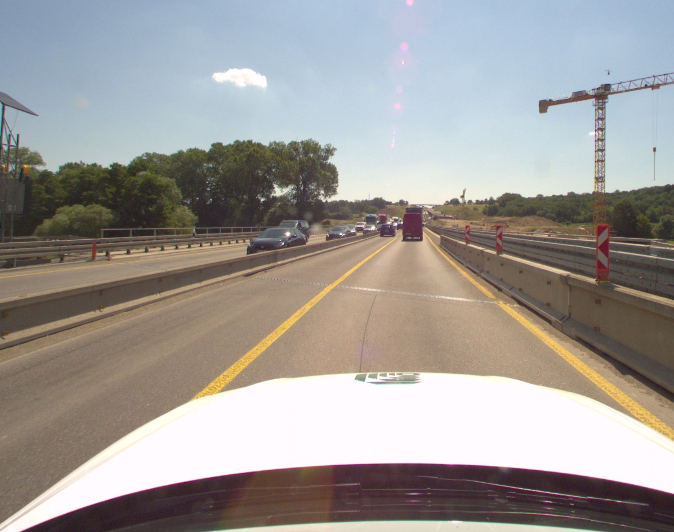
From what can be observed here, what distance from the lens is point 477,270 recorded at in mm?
11787

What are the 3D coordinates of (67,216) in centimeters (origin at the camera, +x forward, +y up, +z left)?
(7868, 930, 4851)

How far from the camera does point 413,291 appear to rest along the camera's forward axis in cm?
907

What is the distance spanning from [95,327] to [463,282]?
25.9ft

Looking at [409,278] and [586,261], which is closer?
[586,261]

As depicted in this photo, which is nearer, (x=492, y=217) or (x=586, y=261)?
(x=586, y=261)

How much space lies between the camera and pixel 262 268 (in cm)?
1346

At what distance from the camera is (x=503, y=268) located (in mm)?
8953

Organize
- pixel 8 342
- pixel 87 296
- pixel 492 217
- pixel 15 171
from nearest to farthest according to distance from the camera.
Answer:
pixel 8 342
pixel 87 296
pixel 492 217
pixel 15 171

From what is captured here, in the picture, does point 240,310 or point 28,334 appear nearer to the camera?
point 28,334

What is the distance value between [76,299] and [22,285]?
629cm

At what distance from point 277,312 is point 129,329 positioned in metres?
2.15

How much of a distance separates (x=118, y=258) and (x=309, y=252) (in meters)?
8.38

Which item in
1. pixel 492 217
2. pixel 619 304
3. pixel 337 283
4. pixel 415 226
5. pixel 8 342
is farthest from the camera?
pixel 415 226

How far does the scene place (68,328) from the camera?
20.6 feet

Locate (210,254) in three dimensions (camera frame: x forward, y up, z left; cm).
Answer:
(2184, 65, 643)

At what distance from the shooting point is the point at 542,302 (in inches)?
252

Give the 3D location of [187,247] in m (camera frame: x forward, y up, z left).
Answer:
(27.34, 1.33, 9.53)

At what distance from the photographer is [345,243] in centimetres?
2860

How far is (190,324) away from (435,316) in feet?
12.6

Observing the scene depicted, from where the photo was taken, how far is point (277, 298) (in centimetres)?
861

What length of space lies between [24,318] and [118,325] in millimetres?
1238

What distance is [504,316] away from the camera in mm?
6396
